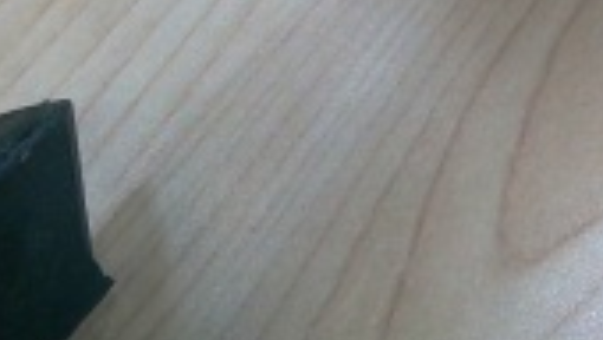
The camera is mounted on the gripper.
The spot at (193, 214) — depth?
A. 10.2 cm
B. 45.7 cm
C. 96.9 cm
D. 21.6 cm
A.
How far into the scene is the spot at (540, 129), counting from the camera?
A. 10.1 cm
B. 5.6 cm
A.
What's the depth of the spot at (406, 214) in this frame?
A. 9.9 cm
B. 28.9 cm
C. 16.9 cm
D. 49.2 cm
A.
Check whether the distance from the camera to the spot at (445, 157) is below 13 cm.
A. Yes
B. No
A.
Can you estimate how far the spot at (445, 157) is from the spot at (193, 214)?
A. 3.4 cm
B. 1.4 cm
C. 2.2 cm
A.
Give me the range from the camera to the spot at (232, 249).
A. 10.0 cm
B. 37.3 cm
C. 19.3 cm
A.
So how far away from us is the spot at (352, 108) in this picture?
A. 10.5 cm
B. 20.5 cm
A.
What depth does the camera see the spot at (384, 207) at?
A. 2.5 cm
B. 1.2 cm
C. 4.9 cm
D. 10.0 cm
D.
